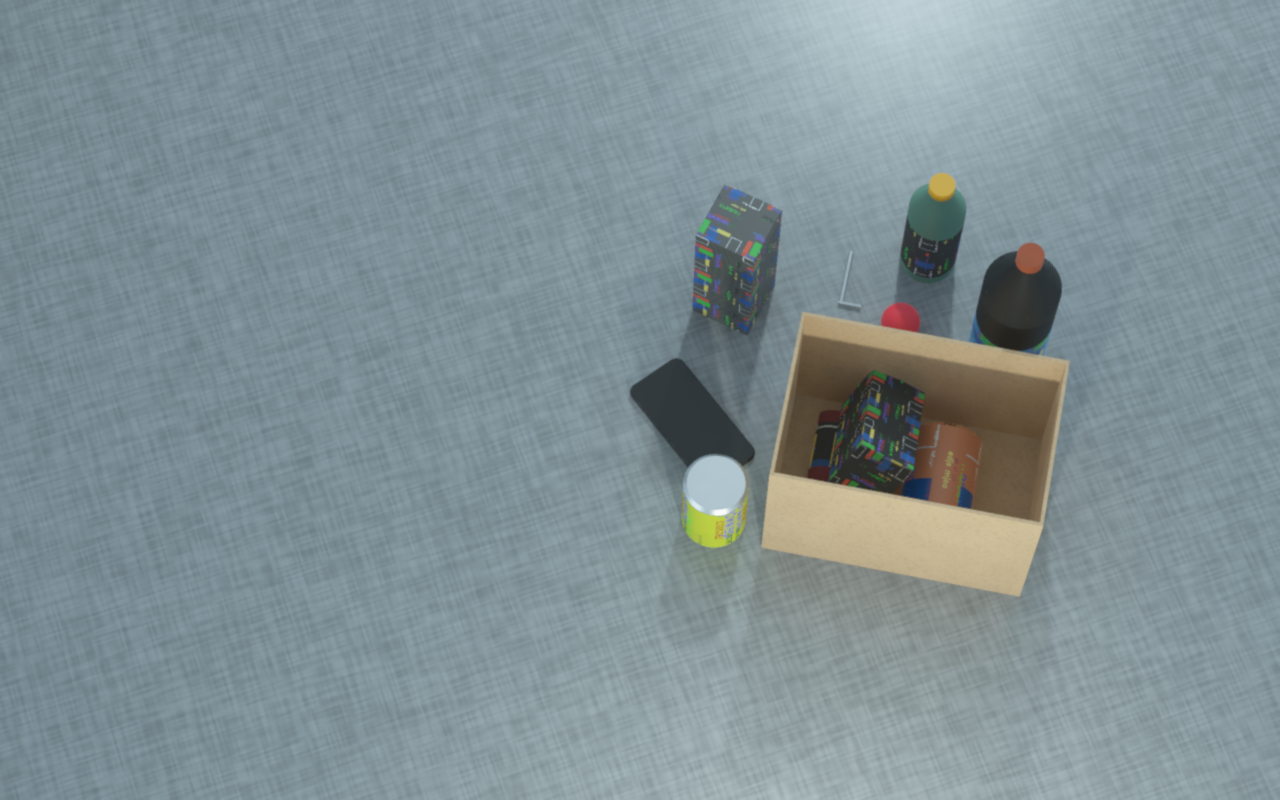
Compute the depth of the hex key near x=845, y=282 in camera coordinates. (in cm)
Answer: Approx. 374 cm
Checking: how far is the point at x=1125, y=306 from the phone near x=689, y=415, in cm?
Answer: Approx. 54 cm
Distance of the phone near x=689, y=415 from the lens, in cm?
Answer: Approx. 367 cm
Checking: how far is the box near x=877, y=434 from my camera right now, in cm?
Answer: Approx. 351 cm
I want to know how far the ball near x=901, y=317 is from the camera. (in cm)
Answer: Approx. 368 cm
distance camera the point at x=979, y=191
(in cm)
Answer: Approx. 380 cm
Calculate the distance from the box near x=877, y=434 to the hex key near x=845, y=282. (in cm)
Answer: Approx. 29 cm
